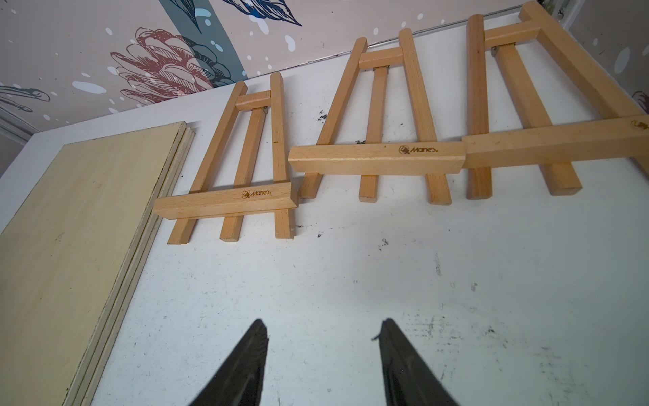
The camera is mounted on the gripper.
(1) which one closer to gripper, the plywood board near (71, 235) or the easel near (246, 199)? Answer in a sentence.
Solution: Checking the plywood board near (71, 235) against the easel near (246, 199), the one nearer my gripper is the easel.
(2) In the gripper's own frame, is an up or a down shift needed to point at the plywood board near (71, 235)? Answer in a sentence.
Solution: For pointing at the plywood board near (71, 235), the required vertical shift in the gripper's frame is down.
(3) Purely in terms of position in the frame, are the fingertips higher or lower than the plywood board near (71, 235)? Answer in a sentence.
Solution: In the frame, the fingertips appear lower than the plywood board near (71, 235).
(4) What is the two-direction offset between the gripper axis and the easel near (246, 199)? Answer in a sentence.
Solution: Aligning the claw with the easel near (246, 199) in the tool frame takes 9.0 cm to the left and 2.9 cm down.
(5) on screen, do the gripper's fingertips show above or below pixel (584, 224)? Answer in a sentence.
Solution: In the camera image, the gripper's fingertips are below pixel (584, 224).
